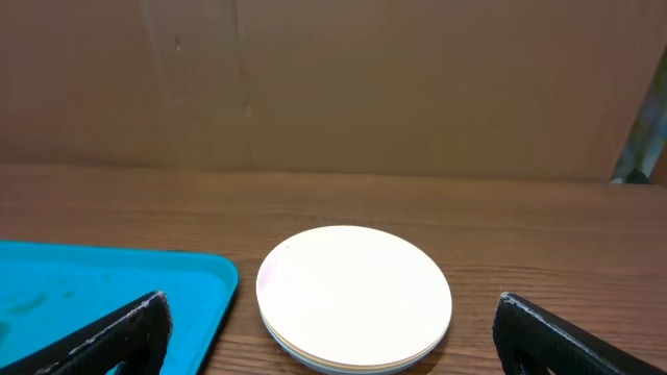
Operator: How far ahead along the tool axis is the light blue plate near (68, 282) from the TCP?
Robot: 21.0 cm
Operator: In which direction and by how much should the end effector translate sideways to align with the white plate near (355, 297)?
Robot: right 2.3 cm
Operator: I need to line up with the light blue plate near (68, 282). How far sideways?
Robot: left 28.3 cm
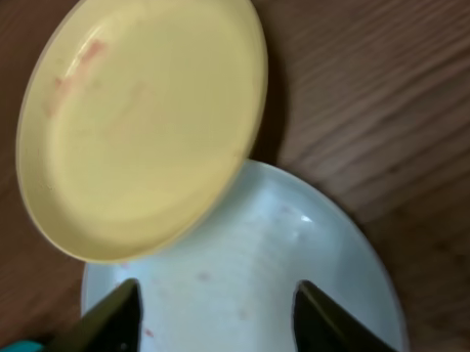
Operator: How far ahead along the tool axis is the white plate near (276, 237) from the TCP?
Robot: 7.8 cm
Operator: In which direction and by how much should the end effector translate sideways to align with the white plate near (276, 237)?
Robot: right 3.2 cm
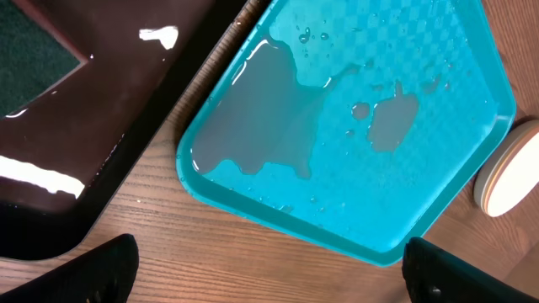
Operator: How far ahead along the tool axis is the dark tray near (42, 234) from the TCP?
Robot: 6.8 cm
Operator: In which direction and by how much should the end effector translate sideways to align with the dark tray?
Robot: left 15.3 cm
